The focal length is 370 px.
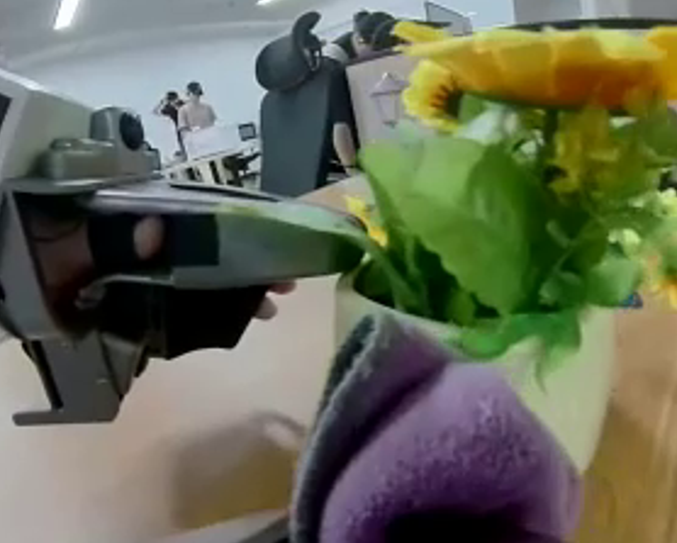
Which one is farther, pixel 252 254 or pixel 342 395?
pixel 252 254

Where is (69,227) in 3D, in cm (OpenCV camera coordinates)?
(-9.6, -1.8, 11.7)

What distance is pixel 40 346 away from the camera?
13.3 cm

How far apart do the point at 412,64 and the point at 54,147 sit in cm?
71.4

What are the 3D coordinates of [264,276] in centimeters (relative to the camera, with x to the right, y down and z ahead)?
(-2.8, 0.2, 13.6)

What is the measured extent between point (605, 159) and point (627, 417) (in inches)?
5.35

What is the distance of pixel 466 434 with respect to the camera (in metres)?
0.076

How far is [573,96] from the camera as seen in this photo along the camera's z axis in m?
0.080

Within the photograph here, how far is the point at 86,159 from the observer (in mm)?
128

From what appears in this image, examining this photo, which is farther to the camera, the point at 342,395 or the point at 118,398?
the point at 118,398

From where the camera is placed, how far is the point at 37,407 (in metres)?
0.142

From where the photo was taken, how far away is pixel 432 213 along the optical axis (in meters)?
0.091

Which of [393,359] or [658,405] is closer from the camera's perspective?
[393,359]

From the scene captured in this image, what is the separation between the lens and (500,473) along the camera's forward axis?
77mm

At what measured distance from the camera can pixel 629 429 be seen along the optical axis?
5.29 inches

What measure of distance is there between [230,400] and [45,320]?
133 millimetres

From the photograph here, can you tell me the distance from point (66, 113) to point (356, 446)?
0.537 ft
